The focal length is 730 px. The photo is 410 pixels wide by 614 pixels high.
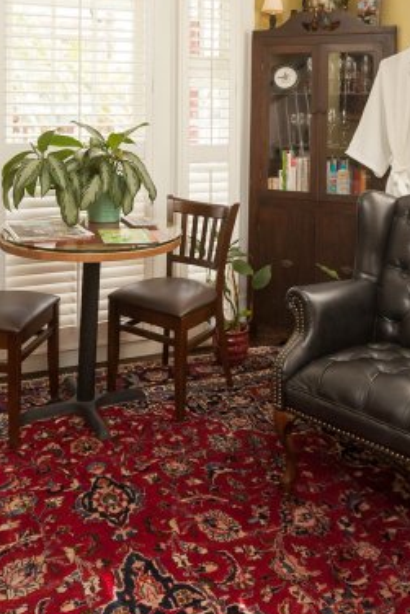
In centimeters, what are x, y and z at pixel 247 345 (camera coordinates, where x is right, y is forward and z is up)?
(25, 426, -22)

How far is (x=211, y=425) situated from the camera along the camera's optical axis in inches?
134

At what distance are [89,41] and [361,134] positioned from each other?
158 cm

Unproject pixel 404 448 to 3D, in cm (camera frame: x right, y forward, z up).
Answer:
(65, 241, -46)

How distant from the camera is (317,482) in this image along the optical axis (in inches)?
114

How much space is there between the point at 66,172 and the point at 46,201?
0.64m

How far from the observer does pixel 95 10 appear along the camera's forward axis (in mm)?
3834

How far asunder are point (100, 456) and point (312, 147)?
2.13 metres

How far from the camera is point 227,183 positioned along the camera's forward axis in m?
4.38

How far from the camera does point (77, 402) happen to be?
352cm

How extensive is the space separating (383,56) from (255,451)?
225 centimetres

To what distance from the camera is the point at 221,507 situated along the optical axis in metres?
2.73

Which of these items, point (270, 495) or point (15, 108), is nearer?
point (270, 495)

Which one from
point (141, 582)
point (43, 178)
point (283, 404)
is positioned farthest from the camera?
point (43, 178)

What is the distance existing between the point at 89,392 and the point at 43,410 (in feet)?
0.73

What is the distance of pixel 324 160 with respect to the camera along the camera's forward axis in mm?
4127

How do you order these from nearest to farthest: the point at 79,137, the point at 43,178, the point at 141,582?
the point at 141,582
the point at 43,178
the point at 79,137

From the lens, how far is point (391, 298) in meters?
3.07

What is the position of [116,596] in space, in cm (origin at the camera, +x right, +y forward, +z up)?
(-26, 225, -85)

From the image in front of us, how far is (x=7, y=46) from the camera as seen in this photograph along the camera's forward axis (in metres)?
3.71

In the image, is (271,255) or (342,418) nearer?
(342,418)

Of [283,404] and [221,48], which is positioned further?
[221,48]

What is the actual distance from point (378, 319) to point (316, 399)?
0.63m
